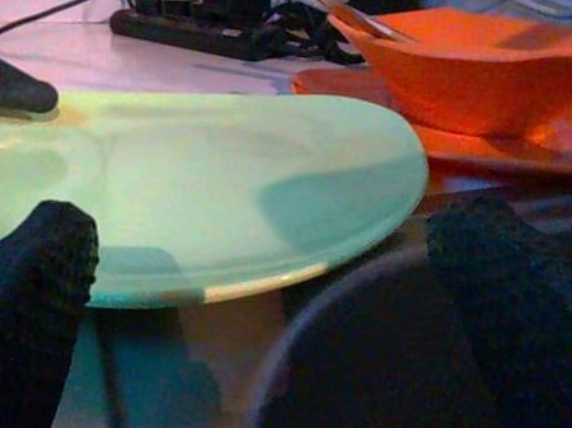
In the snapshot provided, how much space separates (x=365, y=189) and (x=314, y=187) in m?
0.022

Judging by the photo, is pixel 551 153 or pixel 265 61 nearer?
pixel 551 153

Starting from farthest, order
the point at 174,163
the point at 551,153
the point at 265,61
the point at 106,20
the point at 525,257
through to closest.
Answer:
the point at 106,20
the point at 265,61
the point at 551,153
the point at 174,163
the point at 525,257

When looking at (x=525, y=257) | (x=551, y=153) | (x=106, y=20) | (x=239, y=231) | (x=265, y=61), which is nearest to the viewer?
(x=525, y=257)

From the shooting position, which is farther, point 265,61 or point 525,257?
point 265,61

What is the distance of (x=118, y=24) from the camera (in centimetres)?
63.0

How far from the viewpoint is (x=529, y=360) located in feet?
0.252

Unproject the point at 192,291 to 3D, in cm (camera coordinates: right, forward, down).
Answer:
(-2.5, 13.4, 2.0)

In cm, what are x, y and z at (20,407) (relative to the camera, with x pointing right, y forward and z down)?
(-3.6, 6.8, 2.6)

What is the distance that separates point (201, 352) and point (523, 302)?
0.094 metres

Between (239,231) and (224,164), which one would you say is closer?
(239,231)

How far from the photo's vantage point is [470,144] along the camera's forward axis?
1.027ft

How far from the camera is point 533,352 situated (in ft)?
0.249

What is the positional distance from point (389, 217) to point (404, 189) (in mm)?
22

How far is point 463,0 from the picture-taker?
609 mm

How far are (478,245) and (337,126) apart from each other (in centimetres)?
18.9

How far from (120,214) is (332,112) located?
138mm

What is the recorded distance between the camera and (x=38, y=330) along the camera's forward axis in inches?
2.84

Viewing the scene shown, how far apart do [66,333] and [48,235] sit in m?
0.017

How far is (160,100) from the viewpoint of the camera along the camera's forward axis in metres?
0.308

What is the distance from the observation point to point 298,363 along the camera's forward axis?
0.156m

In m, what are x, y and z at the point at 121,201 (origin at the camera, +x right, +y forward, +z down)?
(-0.066, 0.201, -0.005)

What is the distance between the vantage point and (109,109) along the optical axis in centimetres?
29.2
